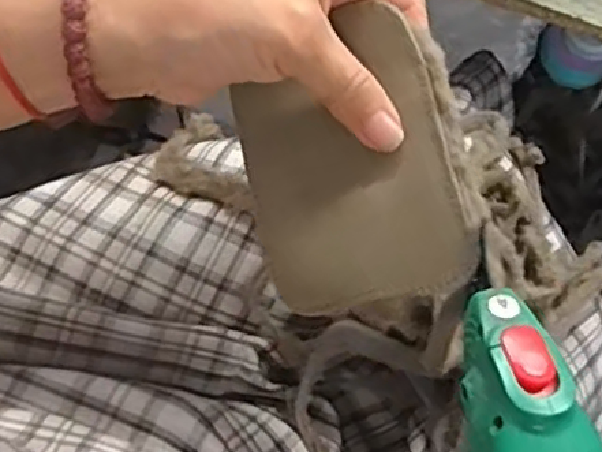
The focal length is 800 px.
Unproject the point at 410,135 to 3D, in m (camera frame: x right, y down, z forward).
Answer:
(0.041, -0.034, 0.294)

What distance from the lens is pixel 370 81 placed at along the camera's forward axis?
28.8cm

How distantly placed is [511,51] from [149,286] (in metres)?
0.553

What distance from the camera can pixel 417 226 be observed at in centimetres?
29.4

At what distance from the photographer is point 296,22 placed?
0.267 metres

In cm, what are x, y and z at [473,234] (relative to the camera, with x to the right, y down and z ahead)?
(6.1, 0.3, 28.1)

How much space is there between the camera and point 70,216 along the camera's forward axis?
16.71 inches

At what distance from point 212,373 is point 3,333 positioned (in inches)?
4.00

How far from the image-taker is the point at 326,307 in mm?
317

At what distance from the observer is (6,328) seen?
38.9 centimetres

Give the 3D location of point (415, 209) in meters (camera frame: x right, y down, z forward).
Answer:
(0.043, -0.006, 0.294)

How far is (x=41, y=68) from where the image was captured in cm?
28.7

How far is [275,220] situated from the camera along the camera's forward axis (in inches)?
12.84

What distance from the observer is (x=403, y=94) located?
29.4 cm
